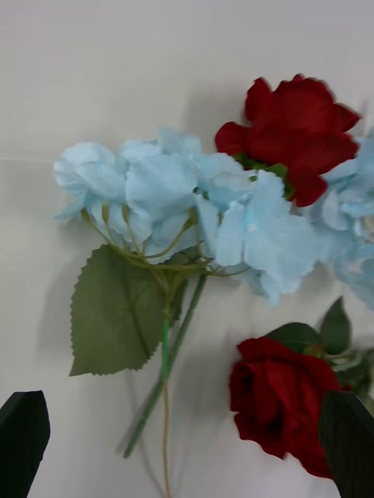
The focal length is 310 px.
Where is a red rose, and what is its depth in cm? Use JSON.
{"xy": [293, 141], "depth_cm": 21.0}
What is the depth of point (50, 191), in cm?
20.1
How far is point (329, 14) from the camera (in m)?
0.267
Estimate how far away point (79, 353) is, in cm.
21.3
